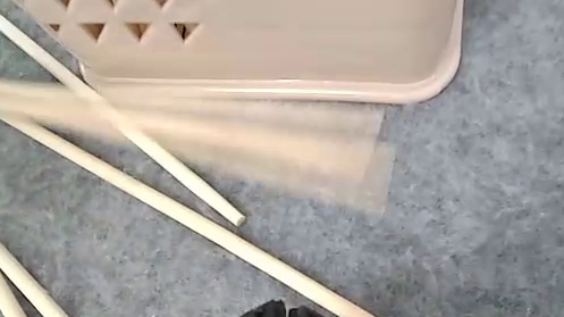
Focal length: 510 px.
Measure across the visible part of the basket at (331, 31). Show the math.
True span ≈ 13.5 cm
Opposite edges: (50, 32), (460, 32)
Span in the image = 460 - 50 = 410 px
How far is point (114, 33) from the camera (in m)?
0.16
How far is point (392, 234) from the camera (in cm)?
16.4
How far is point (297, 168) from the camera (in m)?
0.18
